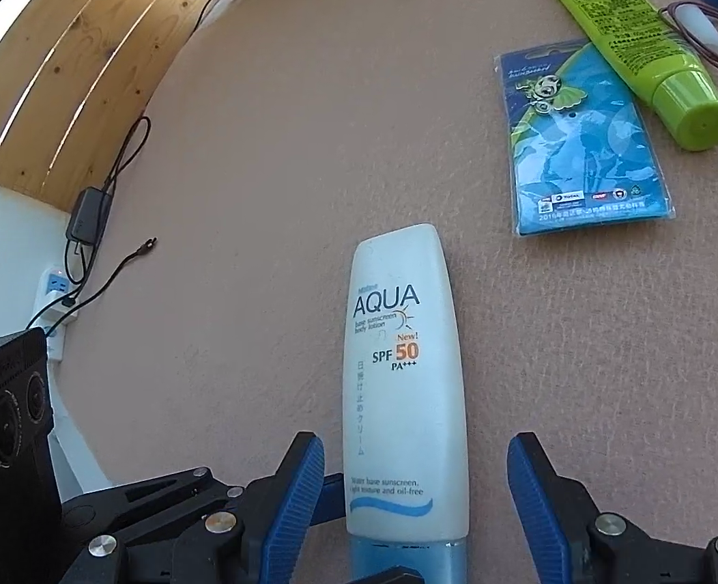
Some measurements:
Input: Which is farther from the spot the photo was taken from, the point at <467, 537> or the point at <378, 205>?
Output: point at <378, 205>
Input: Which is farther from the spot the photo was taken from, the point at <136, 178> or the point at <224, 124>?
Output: point at <136, 178>
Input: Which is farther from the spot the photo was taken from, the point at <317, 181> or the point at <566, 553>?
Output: point at <317, 181>
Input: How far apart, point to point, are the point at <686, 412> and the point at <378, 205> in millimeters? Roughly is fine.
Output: 156
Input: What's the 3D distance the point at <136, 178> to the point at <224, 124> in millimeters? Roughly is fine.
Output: 172
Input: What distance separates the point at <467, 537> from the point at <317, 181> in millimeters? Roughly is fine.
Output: 189
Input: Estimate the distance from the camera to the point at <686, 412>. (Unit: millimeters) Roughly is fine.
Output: 99
